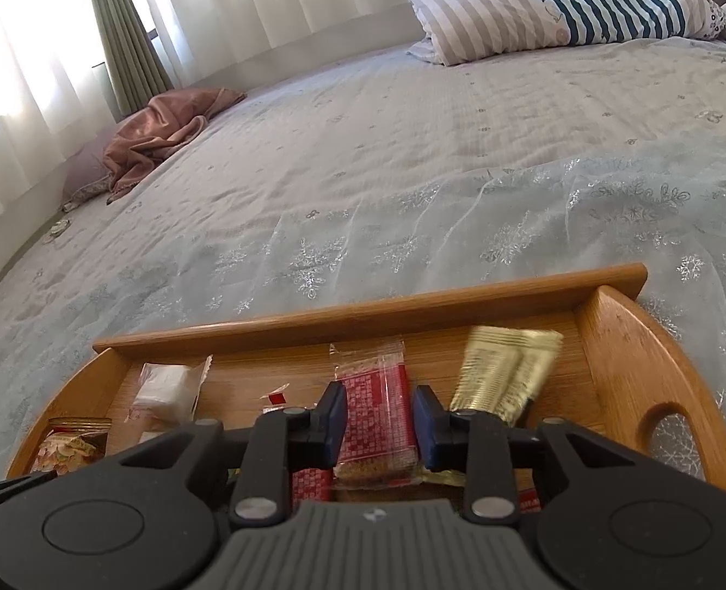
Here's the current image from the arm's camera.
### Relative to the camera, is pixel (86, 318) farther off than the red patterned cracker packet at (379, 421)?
yes

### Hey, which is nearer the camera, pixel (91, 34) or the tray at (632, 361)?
Pretty sure it's the tray at (632, 361).

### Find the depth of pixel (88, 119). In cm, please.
I'd estimate 104.9 cm.

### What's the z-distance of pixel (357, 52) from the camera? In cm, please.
It's about 124.0 cm away.

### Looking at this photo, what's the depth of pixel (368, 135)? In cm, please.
Depth: 51.0 cm.

